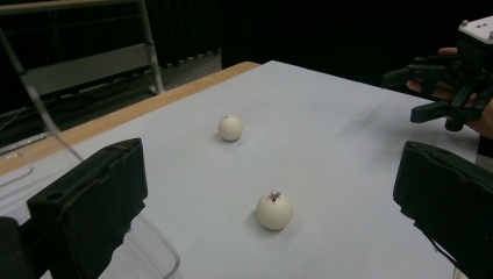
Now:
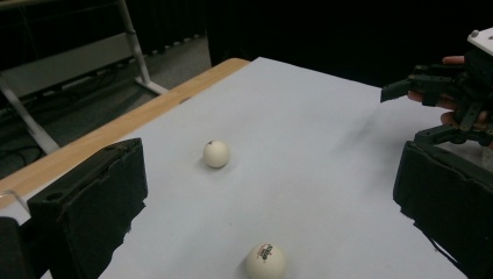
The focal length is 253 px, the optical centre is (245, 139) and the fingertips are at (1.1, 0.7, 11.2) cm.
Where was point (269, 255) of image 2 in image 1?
[277, 199]
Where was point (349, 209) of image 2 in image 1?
[352, 179]
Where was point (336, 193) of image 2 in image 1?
[340, 166]
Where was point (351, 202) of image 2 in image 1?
[354, 174]
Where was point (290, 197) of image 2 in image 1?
[297, 166]
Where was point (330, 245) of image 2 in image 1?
[334, 205]
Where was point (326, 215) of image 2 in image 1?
[330, 182]
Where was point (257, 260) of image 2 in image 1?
[267, 202]
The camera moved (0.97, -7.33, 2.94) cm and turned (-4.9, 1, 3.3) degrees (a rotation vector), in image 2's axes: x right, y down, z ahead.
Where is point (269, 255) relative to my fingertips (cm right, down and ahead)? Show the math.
Same point in image 1: (277, 199)
Lens distortion: small
Without the rotation = (277, 199) rotated by (4.9, -1, -3.3) degrees = (275, 175)
Shift in y = 175 - 255 = -80 px
Pixels from centre = 175 - 139 = 36 px
Depth = (focal length × move down - pixels from centre × move ahead) / shift = (253 × (-7.33) - 36 × 2.94) / (-80) = (-1854.49 - 105.84) / (-80) = -1960.33 / (-80) = 24.5 cm
Right of the camera ≈ 2.3 cm
Down from the camera ≈ 11.4 cm
From the fingertips = (right, down, depth) - fingertips = (2.3, 11.4, 24.5) - (1.1, 0.7, 11.2) = (1.2, 10.7, 13.3) cm
Between the fingers? no
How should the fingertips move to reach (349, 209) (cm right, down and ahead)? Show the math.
Same point in image 1: (352, 179)
Lens distortion: small
Without the rotation = (352, 179) rotated by (4.9, -1, -3.3) degrees = (347, 151)
Shift in y = 151 - 209 = -58 px
Pixels from centre = 151 - 139 = 12 px
Depth = (focal length × move down - pixels from centre × move ahead) / shift = (253 × (-7.33) - 12 × 2.94) / (-58) = (-1854.49 - 35.28) / (-58) = -1889.77 / (-58) = 32.6 cm
Right of the camera ≈ 13.5 cm
Down from the camera ≈ 9.2 cm
From the fingertips = (right, down, depth) - fingertips = (13.5, 9.2, 32.6) - (1.1, 0.7, 11.2) = (12.4, 8.5, 21.4) cm
Between the fingers? no
